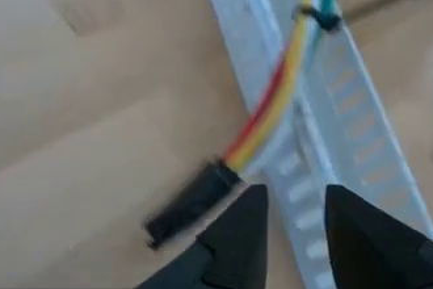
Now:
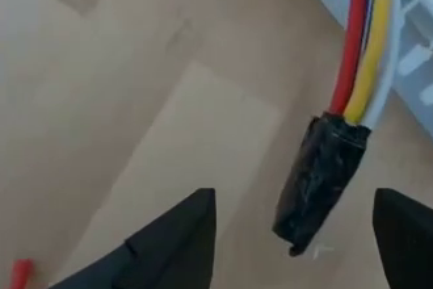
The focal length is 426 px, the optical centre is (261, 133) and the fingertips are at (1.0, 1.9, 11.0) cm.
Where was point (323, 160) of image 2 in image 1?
[203, 187]
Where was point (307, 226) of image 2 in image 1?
[169, 229]
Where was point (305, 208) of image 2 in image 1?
[174, 216]
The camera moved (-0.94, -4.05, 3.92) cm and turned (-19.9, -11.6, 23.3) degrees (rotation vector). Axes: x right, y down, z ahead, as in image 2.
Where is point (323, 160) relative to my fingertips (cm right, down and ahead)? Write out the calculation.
In image 1: (203, 187)
Lens distortion: small
Corrected for the turn = (203, 187) rotated by (19.9, 11.6, -23.3) degrees = (284, 42)
Disparity in y = 42 - 160 = -118 px
Pixels from centre = 42 - 133 = -91 px
Depth = (focal length * move down - pixels from centre * move ahead) / disparity = (426 * (-4.05) - (-91) * 3.92) / (-118) = (-1725.3 - (-356.72)) / (-118) = -1368.58 / (-118) = 11.6 cm
Right of the camera = (x - centre x) * depth / focal length = (323 - 261) * 11.6 / 426 = 1.7 cm
Down from the camera = (y - centre y) * depth / focal length = (160 - 133) * 11.6 / 426 = 0.7 cm
Offset = (right, down, depth) - fingertips = (1.7, 0.7, 11.6) - (1.0, 1.9, 11.0) = (0.7, -1.2, 0.6) cm
Between the fingers? maybe
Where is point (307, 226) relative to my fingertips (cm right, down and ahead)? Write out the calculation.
In image 1: (169, 229)
Lens distortion: small
Corrected for the turn = (169, 229) rotated by (19.9, 11.6, -23.3) degrees = (270, 93)
Disparity in y = 93 - 226 = -133 px
Pixels from centre = 93 - 133 = -40 px
Depth = (focal length * move down - pixels from centre * move ahead) / disparity = (426 * (-4.05) - (-40) * 3.92) / (-133) = (-1725.3 - (-156.8)) / (-133) = -1568.5 / (-133) = 11.8 cm
Right of the camera = (x - centre x) * depth / focal length = (307 - 261) * 11.8 / 426 = 1.3 cm
Down from the camera = (y - centre y) * depth / focal length = (226 - 133) * 11.8 / 426 = 2.6 cm
Offset = (right, down, depth) - fingertips = (1.3, 2.6, 11.8) - (1.0, 1.9, 11.0) = (0.3, 0.7, 0.8) cm
Between the fingers? maybe
